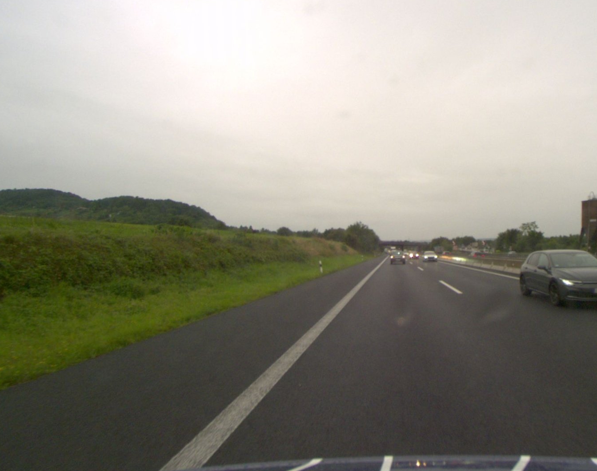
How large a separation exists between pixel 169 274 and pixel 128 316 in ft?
22.9

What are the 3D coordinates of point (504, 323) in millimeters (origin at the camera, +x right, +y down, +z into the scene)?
(4485, 1917, 7964)

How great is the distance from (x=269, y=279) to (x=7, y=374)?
18.0m

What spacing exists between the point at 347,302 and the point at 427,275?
1278 centimetres

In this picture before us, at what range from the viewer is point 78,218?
25969 millimetres

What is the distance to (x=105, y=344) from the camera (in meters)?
8.70

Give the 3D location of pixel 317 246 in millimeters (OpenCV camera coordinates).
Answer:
(2988, 1445, 54691)

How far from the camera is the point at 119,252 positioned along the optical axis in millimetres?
17559

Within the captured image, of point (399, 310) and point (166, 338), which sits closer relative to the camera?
point (166, 338)

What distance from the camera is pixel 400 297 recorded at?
13805 millimetres

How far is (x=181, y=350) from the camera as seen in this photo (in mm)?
7876

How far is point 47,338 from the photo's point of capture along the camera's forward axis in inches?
379

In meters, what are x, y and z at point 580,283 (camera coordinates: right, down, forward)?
(7.52, 1.28, 9.41)

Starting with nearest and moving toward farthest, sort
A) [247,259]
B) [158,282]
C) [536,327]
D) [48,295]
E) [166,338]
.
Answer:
[536,327] < [166,338] < [48,295] < [158,282] < [247,259]

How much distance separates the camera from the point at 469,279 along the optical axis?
2049 centimetres

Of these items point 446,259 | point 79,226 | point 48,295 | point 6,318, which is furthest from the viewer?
point 446,259

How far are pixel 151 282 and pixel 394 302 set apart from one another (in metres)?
9.62

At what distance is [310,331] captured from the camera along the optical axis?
8.76m

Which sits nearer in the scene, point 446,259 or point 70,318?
point 70,318

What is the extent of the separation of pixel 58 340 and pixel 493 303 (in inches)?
416

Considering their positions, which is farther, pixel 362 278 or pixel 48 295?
pixel 362 278

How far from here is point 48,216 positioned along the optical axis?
25.1 meters

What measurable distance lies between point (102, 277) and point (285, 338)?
912 cm
